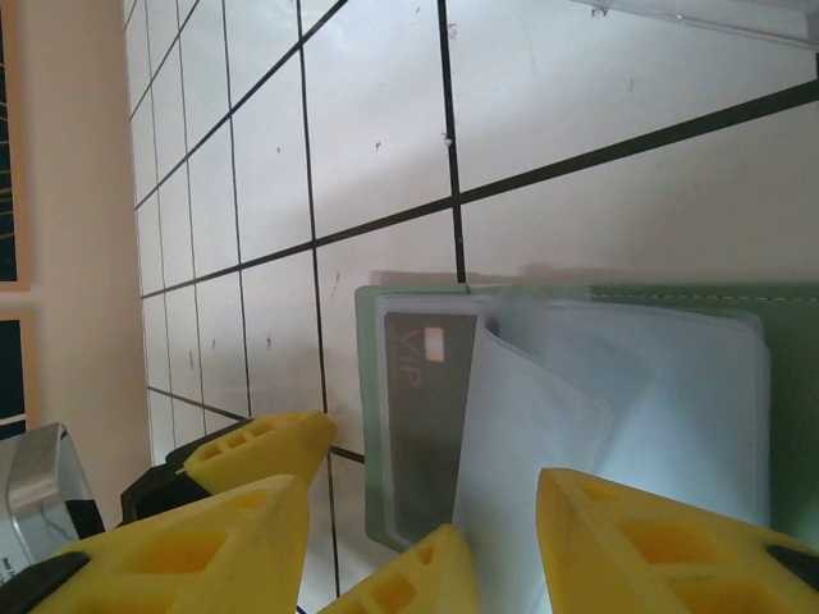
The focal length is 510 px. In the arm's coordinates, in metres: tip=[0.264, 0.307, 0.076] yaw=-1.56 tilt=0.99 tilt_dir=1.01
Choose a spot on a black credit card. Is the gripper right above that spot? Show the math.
Black credit card: at (428, 346)
Spot straight below the gripper: (598, 444)
Error right in the image ~ -0.059 m
Error up in the image ~ 0.024 m
Image right, in the arm's axes = (cos(yaw), sin(yaw)) = (cos(-1.56), sin(-1.56)) = (0.011, -1.000)
Image up, in the arm's axes = (-sin(yaw), cos(yaw)) = (1.000, 0.011)
Move = error right * image right + error up * image up = -0.059 * (0.011, -1.000) + 0.024 * (1.000, 0.011) = (0.023, 0.059) m
New position = tip + move = (0.264, 0.307) + (0.023, 0.059) = (0.287, 0.366) m
Length of the move = sqrt(0.023**2 + 0.059**2) = 0.063 m
Lined up (within 0.02 m)? 0.063 >= 0.02, so no
